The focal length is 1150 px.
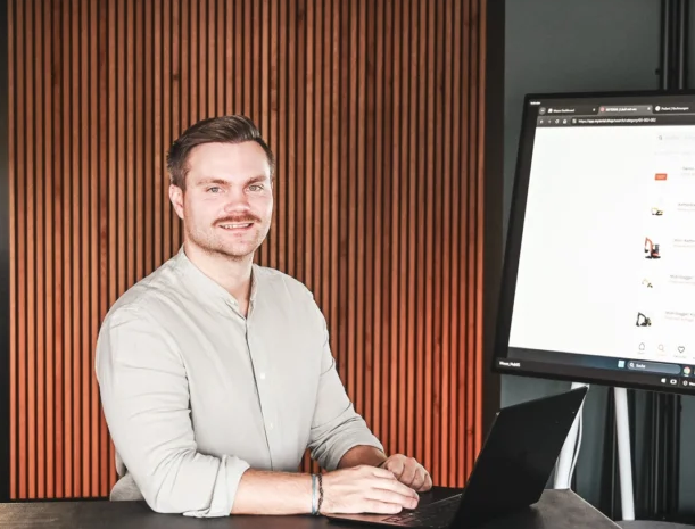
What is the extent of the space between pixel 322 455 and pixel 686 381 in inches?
39.9

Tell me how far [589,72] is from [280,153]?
2.43 meters

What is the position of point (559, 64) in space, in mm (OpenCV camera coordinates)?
(719, -680, 3909)

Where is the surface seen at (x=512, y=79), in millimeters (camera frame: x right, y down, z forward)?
(558, -626, 3896)

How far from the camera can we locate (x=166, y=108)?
236 inches

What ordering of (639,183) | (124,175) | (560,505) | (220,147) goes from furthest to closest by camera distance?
(124,175) → (639,183) → (220,147) → (560,505)

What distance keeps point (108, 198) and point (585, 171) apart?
3.31 metres

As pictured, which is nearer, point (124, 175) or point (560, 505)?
point (560, 505)

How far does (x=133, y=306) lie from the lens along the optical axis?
2477 millimetres

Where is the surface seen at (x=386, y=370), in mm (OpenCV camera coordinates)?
(208, 567, 6169)

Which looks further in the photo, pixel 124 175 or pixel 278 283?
pixel 124 175

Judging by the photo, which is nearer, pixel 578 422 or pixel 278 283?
pixel 278 283

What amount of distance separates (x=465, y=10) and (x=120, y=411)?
4.25m

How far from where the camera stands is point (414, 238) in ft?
20.2

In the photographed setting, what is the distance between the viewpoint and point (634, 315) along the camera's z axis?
10.4ft

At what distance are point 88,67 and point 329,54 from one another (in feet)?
4.05

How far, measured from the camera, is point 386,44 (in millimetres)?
6076

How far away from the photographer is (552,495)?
214 centimetres

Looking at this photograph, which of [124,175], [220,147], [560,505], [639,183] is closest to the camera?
[560,505]

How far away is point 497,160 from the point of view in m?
3.90

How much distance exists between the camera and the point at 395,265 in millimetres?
6145

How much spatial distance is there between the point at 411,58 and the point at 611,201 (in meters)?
3.03

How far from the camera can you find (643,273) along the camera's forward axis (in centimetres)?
315
